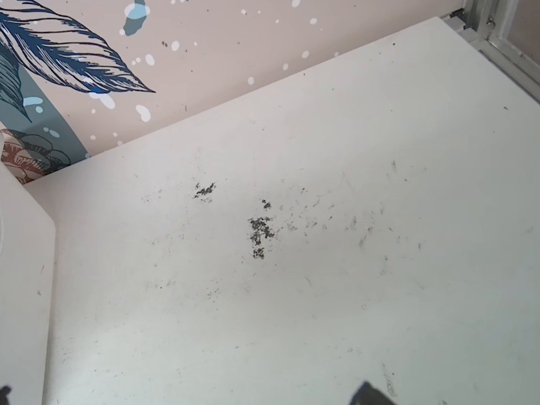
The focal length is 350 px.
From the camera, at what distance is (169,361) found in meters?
0.310

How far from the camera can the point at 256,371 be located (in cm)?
29.8

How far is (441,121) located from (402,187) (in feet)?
0.281

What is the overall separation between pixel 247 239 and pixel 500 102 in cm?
27.9

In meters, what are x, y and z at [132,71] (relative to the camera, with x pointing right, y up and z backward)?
(-0.190, 0.170, -0.451)

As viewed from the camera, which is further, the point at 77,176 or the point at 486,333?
the point at 77,176

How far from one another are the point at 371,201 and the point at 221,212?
6.01 inches

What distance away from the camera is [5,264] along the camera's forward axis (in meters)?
0.279

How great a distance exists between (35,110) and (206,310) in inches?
14.68

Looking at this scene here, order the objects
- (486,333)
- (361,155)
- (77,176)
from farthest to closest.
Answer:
1. (77,176)
2. (361,155)
3. (486,333)

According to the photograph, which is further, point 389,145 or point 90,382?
point 389,145

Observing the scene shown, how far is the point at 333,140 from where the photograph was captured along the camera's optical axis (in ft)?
1.390

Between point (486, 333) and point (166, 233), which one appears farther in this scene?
point (166, 233)

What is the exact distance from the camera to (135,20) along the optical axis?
410 millimetres

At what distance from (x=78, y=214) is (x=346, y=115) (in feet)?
1.193

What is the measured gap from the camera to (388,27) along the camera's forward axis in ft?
1.691

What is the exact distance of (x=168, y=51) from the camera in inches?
17.63

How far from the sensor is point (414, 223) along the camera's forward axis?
35.3 centimetres

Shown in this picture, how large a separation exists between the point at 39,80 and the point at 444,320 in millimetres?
515

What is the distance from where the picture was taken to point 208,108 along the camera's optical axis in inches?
20.55

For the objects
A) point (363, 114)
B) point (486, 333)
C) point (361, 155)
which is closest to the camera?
point (486, 333)

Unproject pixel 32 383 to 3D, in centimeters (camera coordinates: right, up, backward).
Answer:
(-22.4, -16.2, -28.4)

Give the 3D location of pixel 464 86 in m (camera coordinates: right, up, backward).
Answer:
(0.196, 0.114, -0.431)
